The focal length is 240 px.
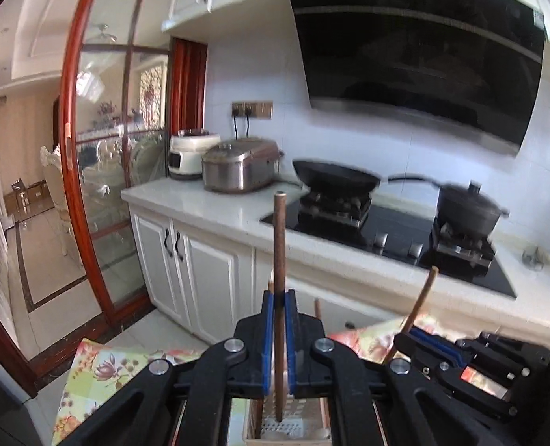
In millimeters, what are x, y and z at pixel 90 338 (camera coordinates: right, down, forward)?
(-1144, 683, 1046)

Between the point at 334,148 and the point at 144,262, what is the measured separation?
3.630ft

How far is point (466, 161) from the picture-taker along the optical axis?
763 millimetres

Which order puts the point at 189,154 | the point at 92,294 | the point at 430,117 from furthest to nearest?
1. the point at 92,294
2. the point at 189,154
3. the point at 430,117

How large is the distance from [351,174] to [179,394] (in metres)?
0.826

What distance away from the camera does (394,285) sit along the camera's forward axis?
1.606 feet

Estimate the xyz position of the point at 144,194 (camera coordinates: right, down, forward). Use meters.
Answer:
(-0.585, -0.134, 0.975)

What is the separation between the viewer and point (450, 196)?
584mm

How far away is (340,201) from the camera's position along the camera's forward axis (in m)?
0.770

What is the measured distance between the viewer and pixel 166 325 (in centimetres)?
125.5

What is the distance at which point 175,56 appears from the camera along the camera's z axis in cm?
111.6

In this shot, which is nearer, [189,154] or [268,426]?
[268,426]

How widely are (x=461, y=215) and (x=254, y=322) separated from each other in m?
0.717

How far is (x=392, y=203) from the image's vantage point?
960 millimetres

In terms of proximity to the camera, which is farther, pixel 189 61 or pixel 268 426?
pixel 189 61

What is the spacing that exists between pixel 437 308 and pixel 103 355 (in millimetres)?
736

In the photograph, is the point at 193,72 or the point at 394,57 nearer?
the point at 394,57

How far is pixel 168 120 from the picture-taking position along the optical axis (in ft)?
4.224

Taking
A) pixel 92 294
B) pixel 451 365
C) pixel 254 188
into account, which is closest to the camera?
pixel 451 365

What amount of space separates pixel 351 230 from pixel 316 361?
2.172ft

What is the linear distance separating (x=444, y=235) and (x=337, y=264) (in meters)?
0.364

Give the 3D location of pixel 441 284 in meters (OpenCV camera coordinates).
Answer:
(0.386, 0.137, 0.455)

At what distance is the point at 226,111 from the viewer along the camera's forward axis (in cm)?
127.4
